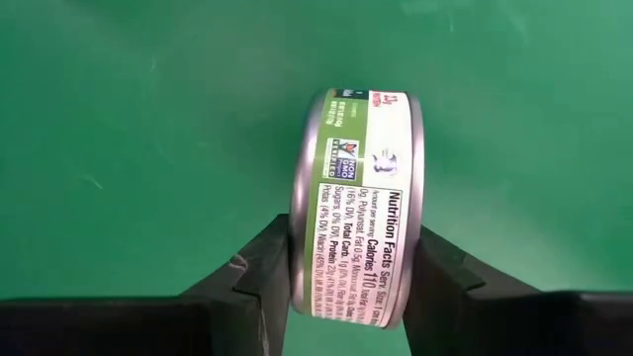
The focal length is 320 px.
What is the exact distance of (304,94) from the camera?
0.17 metres

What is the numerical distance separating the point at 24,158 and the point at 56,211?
0.120 ft

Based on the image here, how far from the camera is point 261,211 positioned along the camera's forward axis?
187 millimetres

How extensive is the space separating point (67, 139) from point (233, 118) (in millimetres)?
104

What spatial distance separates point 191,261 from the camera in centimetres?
20.0

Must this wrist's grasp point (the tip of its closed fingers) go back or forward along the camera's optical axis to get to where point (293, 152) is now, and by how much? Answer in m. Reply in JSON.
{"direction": "forward", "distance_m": 0.068}

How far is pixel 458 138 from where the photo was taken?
0.17m

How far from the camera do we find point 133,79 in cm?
17.7

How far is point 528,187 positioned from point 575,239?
39 millimetres

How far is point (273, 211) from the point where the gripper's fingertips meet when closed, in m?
0.08

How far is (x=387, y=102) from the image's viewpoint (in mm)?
97

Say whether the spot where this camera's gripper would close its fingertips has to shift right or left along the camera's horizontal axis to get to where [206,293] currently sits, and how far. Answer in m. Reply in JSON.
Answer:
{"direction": "left", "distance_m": 0.030}

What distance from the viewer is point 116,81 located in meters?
0.18

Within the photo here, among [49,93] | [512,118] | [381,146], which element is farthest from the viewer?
[49,93]

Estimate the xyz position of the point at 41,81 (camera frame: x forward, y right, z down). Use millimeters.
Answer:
(183, -157, -54)

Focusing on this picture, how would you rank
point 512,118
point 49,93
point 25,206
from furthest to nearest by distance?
point 25,206 > point 49,93 > point 512,118

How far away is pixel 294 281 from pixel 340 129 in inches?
1.76

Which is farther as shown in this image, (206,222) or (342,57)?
(206,222)

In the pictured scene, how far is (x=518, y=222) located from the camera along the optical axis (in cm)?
17.1

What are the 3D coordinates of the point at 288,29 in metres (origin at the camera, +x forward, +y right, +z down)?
(0.162, -0.014, -0.074)

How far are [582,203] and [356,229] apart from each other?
15.2 cm

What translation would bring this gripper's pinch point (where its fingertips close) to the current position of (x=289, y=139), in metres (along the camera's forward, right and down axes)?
(0.066, -0.025, -0.038)

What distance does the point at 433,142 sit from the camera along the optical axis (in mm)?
167

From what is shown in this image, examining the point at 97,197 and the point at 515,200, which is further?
the point at 97,197

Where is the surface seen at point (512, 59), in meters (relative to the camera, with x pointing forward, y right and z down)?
(0.154, 0.096, -0.056)

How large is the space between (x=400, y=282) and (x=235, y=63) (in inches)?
5.41

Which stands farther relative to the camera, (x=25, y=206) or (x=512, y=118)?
(x=25, y=206)
